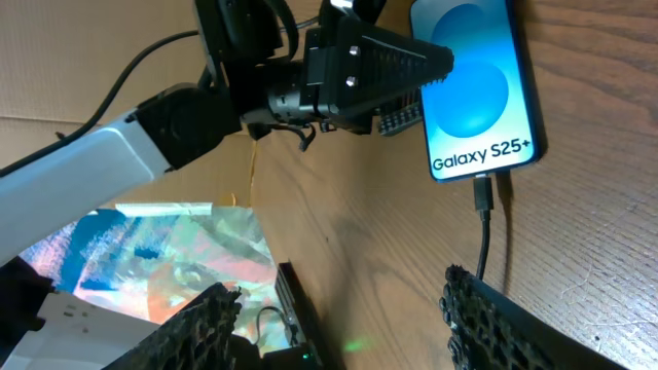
In this picture, the phone at [475, 93] is left of the gripper or right? Right
In this image, how far are the gripper's fingertips from the charger connector at [483, 195] in inches? 7.1in
How far does the hand need to go straight ahead to be even with the phone at [475, 93] in inches? 6.9in
How far do you have to raise or lower the gripper, in its own frame, to point straight at the phone at [475, 93] in inches? 1.2in up
